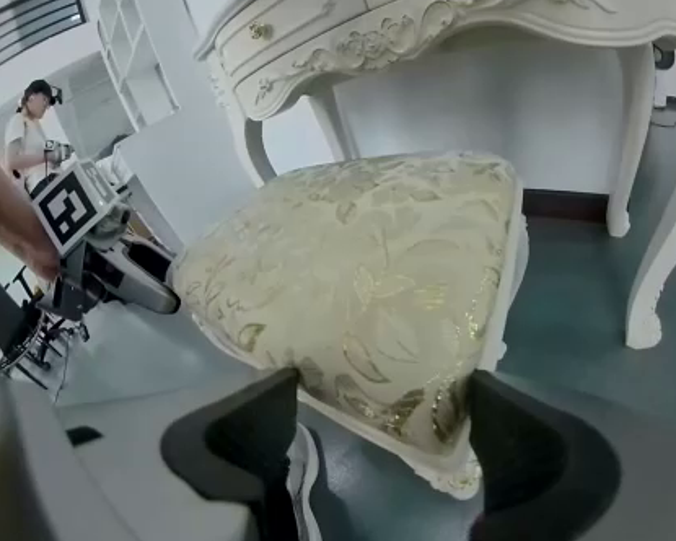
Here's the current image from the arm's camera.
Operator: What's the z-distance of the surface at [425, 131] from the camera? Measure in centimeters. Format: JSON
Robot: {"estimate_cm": 72.7}
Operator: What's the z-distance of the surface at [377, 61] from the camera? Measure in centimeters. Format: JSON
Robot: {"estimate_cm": 29.7}
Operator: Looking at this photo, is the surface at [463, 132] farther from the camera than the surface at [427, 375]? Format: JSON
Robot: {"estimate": true}
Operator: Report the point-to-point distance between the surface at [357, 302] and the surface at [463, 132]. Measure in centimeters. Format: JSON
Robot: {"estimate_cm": 81.5}
